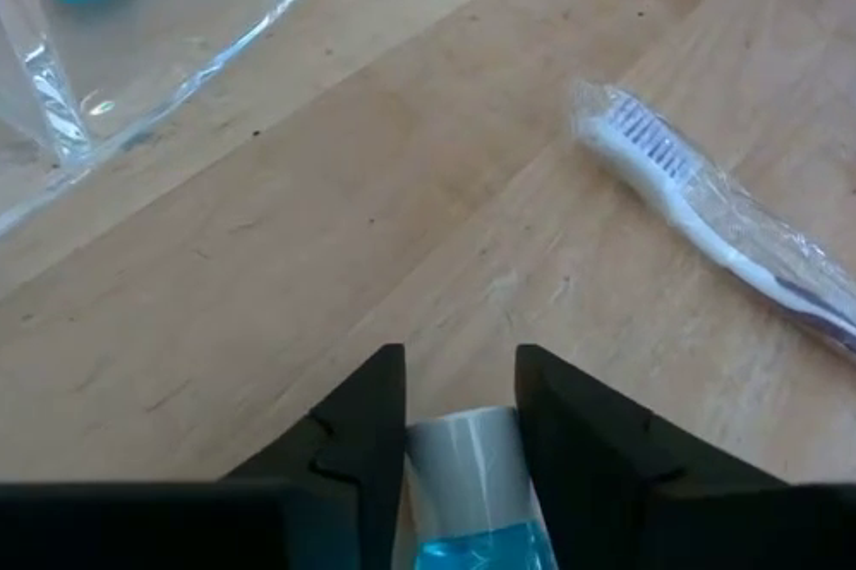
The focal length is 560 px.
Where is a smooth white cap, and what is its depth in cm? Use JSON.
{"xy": [469, 472], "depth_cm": 9.4}
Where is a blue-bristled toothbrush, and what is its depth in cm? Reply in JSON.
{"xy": [645, 150], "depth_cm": 14.7}
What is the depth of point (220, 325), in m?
0.109
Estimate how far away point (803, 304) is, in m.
0.152
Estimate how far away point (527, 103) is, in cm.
15.6
